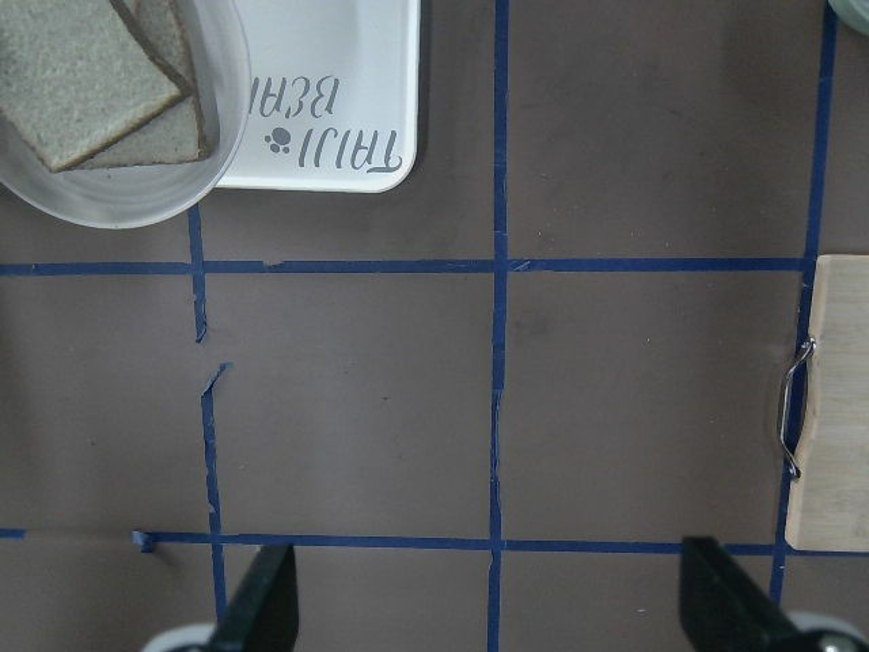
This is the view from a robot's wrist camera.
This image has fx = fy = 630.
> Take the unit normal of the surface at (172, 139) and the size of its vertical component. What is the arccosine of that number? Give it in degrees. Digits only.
22
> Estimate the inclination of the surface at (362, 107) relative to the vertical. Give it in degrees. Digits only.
89
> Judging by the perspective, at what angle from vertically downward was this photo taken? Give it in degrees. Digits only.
11
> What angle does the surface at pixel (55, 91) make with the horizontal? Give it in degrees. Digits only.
9
